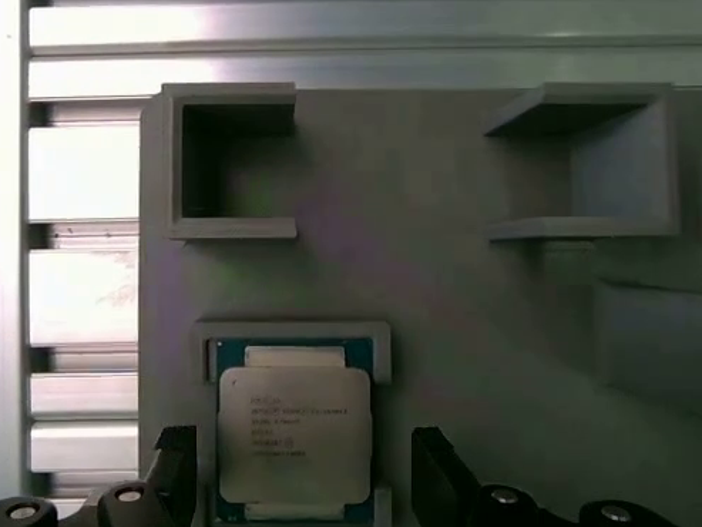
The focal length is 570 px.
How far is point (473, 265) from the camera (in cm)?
17.5
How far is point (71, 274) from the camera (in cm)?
18.3
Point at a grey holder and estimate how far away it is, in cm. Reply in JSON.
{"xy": [600, 141], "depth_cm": 15.9}
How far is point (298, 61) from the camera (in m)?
0.186
